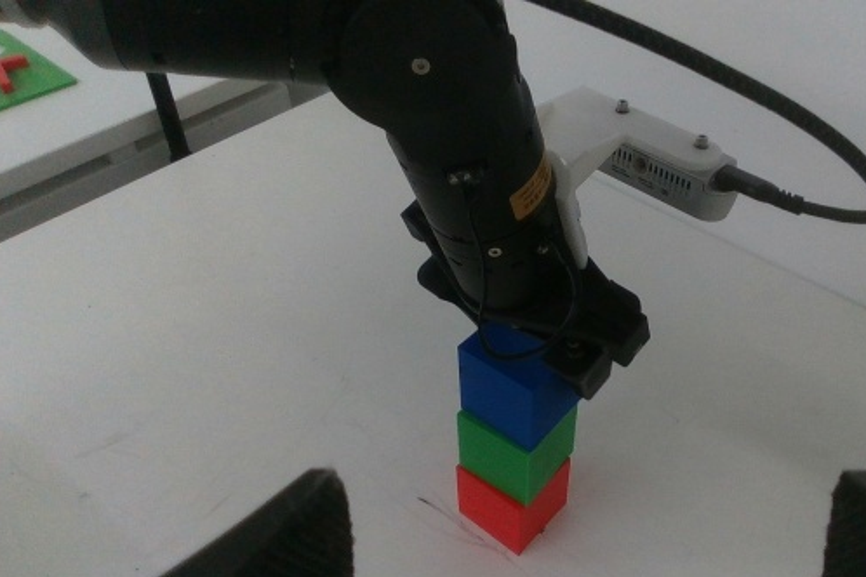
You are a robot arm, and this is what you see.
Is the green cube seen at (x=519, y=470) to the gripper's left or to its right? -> left
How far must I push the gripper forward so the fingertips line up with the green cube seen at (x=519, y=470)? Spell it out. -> twenty-seven centimetres
